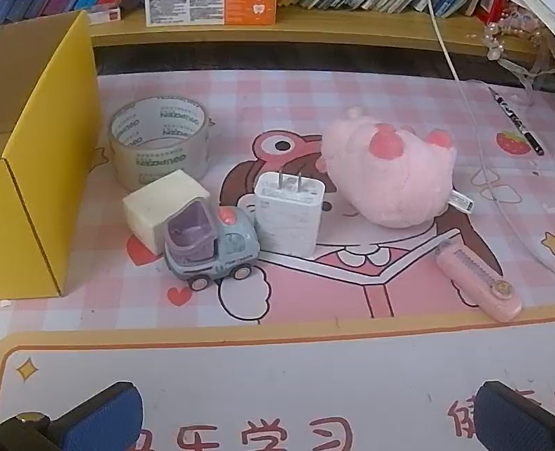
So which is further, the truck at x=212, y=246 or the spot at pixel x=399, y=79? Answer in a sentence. Depth comparison of the truck at x=212, y=246 and the spot at pixel x=399, y=79: the farther is the spot at pixel x=399, y=79.
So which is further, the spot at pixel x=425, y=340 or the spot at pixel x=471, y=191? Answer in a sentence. Depth comparison of the spot at pixel x=425, y=340 and the spot at pixel x=471, y=191: the farther is the spot at pixel x=471, y=191.
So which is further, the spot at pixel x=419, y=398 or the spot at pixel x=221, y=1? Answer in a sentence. Depth comparison of the spot at pixel x=419, y=398 and the spot at pixel x=221, y=1: the farther is the spot at pixel x=221, y=1.
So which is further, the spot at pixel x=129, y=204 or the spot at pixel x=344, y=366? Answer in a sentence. Depth comparison of the spot at pixel x=129, y=204 and the spot at pixel x=344, y=366: the farther is the spot at pixel x=129, y=204.
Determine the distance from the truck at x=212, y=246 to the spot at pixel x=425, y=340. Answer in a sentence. A string stretched from the truck at x=212, y=246 to the spot at pixel x=425, y=340 would measure 0.149 meters.
